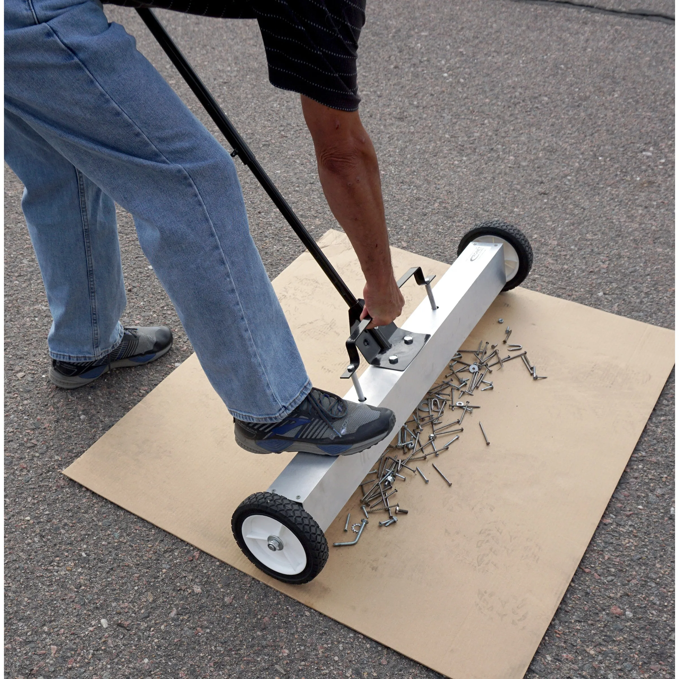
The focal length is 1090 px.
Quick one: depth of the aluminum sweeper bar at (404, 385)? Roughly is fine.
About 2.20 m from the camera.
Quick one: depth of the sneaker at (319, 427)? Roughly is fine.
About 2.04 m from the camera.
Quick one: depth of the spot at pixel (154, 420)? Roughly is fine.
About 2.39 m from the camera.
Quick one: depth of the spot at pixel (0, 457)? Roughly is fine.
About 2.31 m from the camera.
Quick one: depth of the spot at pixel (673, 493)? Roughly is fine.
About 2.16 m from the camera.
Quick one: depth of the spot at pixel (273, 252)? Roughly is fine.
About 2.84 m from the camera.
